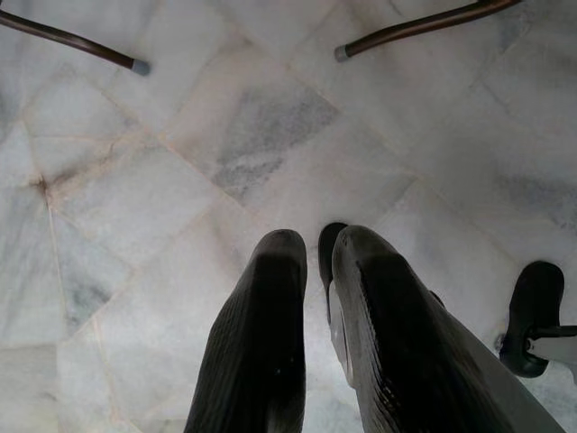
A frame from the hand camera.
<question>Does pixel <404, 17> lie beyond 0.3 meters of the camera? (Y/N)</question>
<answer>Y</answer>
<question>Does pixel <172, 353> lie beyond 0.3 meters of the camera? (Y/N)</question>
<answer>Y</answer>
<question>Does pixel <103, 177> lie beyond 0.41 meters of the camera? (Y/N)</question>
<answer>Y</answer>
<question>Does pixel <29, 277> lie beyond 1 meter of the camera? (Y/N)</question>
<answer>N</answer>
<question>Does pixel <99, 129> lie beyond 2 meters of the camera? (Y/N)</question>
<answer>N</answer>
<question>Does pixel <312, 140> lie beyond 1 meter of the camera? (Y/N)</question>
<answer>N</answer>
